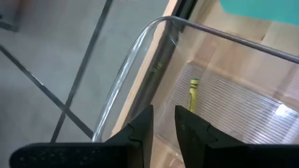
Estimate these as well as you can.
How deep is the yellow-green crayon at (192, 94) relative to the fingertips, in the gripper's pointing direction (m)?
The yellow-green crayon at (192, 94) is 0.095m ahead.
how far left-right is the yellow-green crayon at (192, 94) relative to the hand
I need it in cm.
Best guess: 4.7cm to the right.
